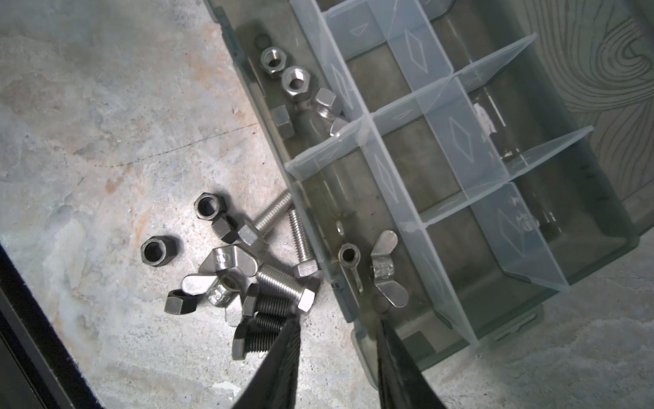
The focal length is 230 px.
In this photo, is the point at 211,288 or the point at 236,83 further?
the point at 236,83

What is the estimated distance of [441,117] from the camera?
0.592 feet

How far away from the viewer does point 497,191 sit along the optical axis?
0.16 metres

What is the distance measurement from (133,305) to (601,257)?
0.35 meters

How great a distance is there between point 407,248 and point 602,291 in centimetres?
16.9

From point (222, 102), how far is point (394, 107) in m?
0.15

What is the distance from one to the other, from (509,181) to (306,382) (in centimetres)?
20.2

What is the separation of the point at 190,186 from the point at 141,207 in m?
0.04

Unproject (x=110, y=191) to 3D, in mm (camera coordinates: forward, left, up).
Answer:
(196, 192, 8)

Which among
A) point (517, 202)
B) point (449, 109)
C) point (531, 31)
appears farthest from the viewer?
point (531, 31)

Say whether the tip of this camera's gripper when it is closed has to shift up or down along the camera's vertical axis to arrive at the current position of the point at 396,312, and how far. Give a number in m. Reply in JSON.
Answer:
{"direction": "down", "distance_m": 0.034}

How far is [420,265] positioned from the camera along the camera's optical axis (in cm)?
17.8

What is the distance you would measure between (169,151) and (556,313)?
0.35 m

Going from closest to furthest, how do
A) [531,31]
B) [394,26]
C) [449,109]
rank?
1. [449,109]
2. [394,26]
3. [531,31]

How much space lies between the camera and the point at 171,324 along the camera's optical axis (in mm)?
187

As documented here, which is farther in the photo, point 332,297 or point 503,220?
point 332,297

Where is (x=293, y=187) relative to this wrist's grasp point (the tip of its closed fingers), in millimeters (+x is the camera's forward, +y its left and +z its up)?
(56, 26, 59)

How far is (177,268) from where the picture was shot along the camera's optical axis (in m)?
0.19

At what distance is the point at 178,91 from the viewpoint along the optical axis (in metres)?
0.21

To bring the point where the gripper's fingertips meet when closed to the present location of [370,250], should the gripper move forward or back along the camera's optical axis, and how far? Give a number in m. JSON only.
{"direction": "forward", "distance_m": 0.099}

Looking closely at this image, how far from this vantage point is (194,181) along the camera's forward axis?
0.650ft

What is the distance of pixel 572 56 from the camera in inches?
8.43

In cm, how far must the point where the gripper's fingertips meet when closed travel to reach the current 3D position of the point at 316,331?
10.6

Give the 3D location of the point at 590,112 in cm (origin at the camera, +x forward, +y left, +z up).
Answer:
(20.8, -23.2, 7.5)

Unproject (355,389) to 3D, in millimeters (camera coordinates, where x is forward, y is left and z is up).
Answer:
(184, -16, -141)

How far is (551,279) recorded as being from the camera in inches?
5.71

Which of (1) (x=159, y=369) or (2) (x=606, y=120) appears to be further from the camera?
(2) (x=606, y=120)
